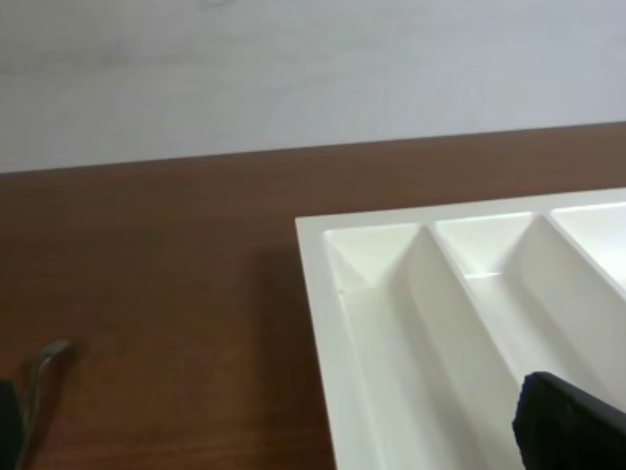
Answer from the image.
1. Could you tell me how far apart the spot at pixel (x=65, y=412) and the spot at pixel (x=199, y=94) really are in centimeters? A rough figure will do. Reply in plain English.
My estimate is 38cm.
2. Is it the spot at pixel (x=75, y=162) or the spot at pixel (x=183, y=268) that's farther from the camera? Reply in plain English.
the spot at pixel (x=75, y=162)
3. What is the Euclidean distance between the spot at pixel (x=183, y=268) and the spot at pixel (x=173, y=338) in centimeters? A rough figure will do. Reply in plain English.
About 8cm.
4. How far into the scene is the spot at pixel (x=270, y=205), counting from the camera in centimeters? A rough figure will do. Reply in plain English.
The depth is 50cm.
5. how far away is the spot at pixel (x=65, y=412) from the camera in this shot
[centimeters] A rough figure will do. Reply in plain English.
The depth is 30cm.
